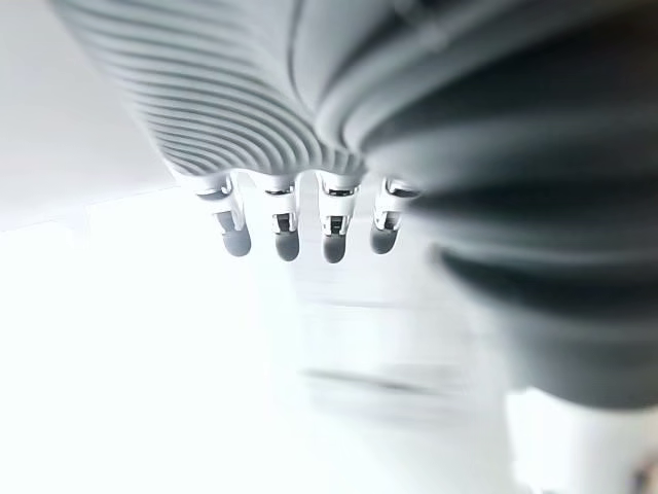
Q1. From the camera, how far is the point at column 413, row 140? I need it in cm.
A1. 4.5 cm

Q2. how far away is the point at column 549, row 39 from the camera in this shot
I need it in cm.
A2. 3.4 cm

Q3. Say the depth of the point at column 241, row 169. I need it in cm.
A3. 7.4 cm

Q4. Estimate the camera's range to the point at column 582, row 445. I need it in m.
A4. 0.069 m

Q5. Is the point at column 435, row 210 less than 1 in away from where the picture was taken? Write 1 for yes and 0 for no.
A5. 0

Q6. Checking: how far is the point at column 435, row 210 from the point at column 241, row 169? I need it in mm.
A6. 46 mm

